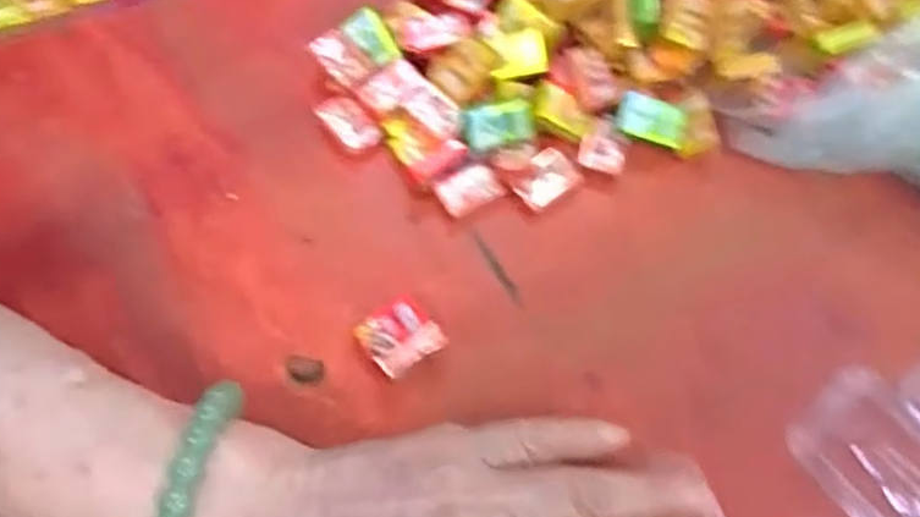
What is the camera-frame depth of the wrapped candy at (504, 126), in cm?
31.1
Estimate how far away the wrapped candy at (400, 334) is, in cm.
28.7
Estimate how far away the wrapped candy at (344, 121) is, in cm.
31.9
